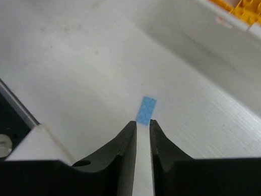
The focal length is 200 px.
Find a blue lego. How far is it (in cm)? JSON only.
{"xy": [148, 109], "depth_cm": 23.0}
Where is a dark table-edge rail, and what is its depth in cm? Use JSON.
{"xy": [3, 117], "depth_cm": 25.1}
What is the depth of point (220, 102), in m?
0.219
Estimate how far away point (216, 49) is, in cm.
20.5
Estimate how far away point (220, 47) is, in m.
0.192
